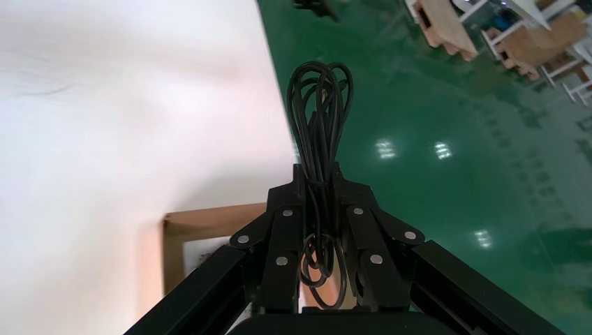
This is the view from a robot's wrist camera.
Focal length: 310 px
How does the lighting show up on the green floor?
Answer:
As bright white reflections
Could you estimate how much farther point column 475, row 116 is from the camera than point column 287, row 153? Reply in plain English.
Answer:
It's 2.389 m farther away.
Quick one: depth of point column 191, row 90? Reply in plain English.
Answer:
Close to 0.444 m.
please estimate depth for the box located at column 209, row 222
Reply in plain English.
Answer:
Somewhere near 0.356 m.
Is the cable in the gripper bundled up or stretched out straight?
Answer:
Bundled up in loops
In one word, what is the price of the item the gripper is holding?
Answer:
Unknown
